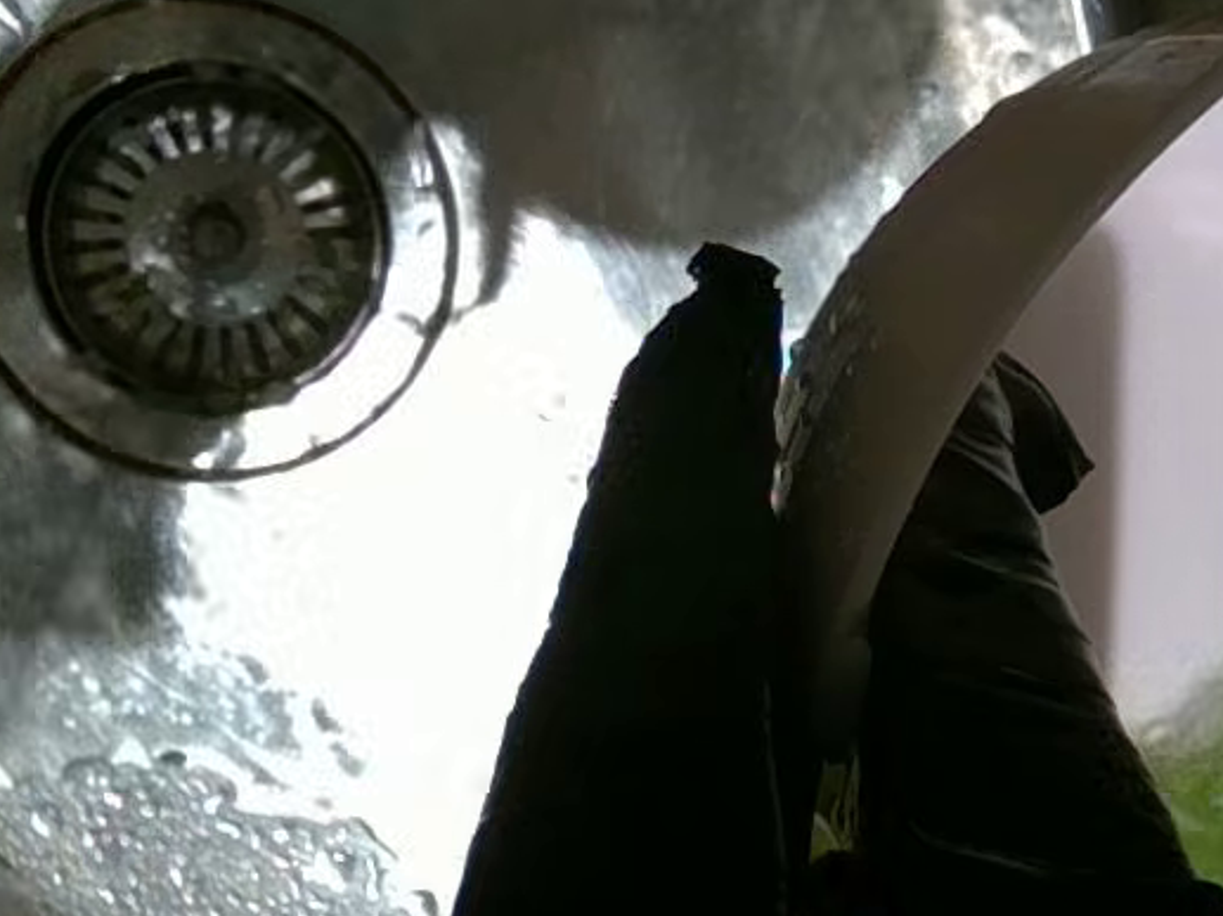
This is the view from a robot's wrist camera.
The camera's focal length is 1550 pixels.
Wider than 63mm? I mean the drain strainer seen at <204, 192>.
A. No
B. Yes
B
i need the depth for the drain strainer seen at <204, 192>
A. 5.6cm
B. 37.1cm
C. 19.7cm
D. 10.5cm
B
